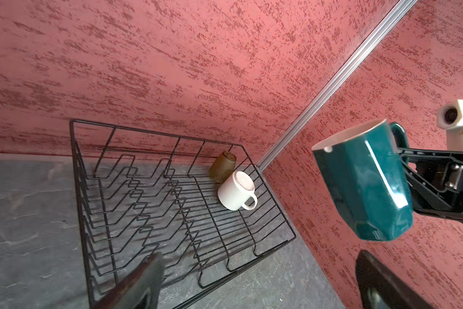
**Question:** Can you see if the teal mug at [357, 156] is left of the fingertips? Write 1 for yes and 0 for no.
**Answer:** 0

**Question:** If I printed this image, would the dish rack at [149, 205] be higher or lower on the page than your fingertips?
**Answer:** higher

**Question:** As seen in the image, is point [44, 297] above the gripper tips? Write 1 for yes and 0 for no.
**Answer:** 0

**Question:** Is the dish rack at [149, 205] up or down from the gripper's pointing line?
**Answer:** down

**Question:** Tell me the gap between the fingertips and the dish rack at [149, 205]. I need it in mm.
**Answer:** 440 millimetres

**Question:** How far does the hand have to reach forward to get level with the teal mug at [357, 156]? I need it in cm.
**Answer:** 10.2 centimetres

